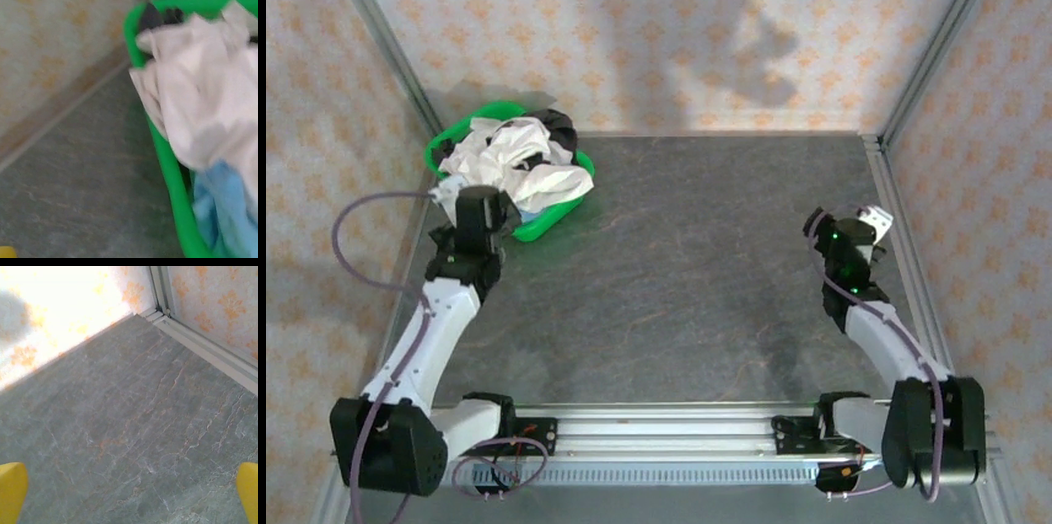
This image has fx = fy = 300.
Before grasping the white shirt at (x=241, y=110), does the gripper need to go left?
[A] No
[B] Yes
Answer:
A
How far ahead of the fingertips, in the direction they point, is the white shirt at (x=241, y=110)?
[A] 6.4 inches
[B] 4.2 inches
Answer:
A
